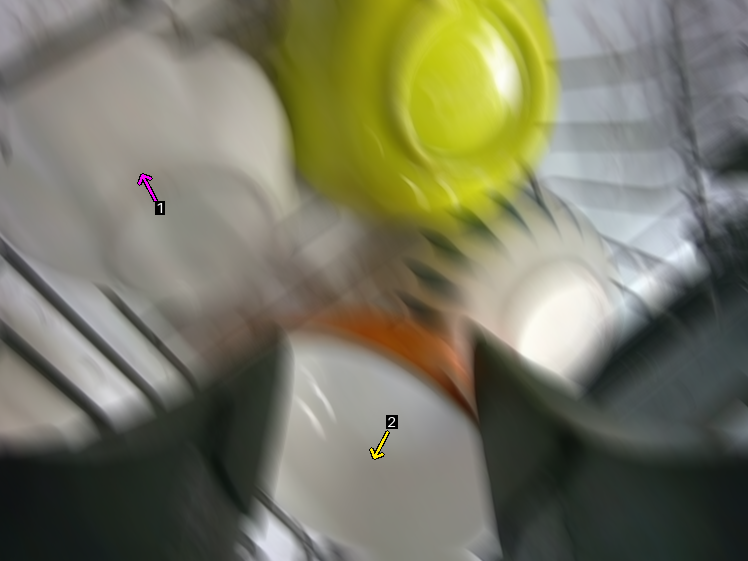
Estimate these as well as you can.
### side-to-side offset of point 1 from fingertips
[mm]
65 millimeters to the left

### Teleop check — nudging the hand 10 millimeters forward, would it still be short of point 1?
yes

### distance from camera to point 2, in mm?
about 190 millimeters

